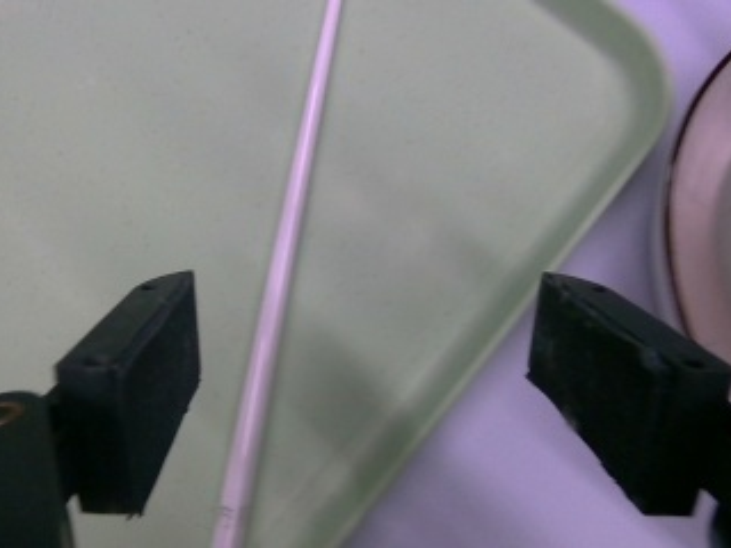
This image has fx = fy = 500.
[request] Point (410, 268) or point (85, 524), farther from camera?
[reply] point (410, 268)
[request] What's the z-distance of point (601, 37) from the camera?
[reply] around 7.2 inches
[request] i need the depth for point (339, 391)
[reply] around 5.7 inches
